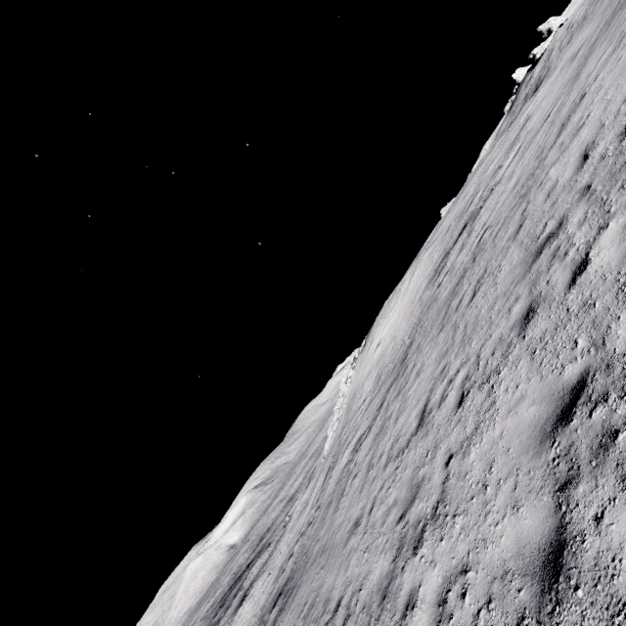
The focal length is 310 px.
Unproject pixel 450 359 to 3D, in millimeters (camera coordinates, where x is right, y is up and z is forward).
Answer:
(3873, -1309, 8820)

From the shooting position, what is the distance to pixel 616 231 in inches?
180

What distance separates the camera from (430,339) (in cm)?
1209

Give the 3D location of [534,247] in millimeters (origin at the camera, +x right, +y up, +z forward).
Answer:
(5021, 1474, 7094)

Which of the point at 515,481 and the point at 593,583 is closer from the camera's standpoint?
the point at 593,583

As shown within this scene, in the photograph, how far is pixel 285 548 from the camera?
24156mm

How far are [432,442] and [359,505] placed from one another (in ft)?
15.6

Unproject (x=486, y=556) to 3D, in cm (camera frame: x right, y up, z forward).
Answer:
(218, -305, 393)

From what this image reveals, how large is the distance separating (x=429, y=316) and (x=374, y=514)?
8694mm

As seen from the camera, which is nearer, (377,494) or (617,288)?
(617,288)

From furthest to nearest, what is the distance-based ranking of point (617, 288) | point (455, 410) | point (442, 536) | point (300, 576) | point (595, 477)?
1. point (300, 576)
2. point (455, 410)
3. point (442, 536)
4. point (617, 288)
5. point (595, 477)

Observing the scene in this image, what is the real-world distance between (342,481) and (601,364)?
44.6 feet

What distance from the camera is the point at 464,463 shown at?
5.48 metres

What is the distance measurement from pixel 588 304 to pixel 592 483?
2.49m

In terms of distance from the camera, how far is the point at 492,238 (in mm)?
10938

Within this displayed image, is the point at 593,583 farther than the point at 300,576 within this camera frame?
No

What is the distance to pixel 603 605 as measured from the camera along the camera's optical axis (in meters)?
2.48

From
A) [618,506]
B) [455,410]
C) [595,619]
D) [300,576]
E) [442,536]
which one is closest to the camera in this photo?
[595,619]

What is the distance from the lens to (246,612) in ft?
80.7

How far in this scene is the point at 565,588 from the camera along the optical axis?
283 cm

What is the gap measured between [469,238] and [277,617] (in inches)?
767

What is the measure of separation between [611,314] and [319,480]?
2295cm

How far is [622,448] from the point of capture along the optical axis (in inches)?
116
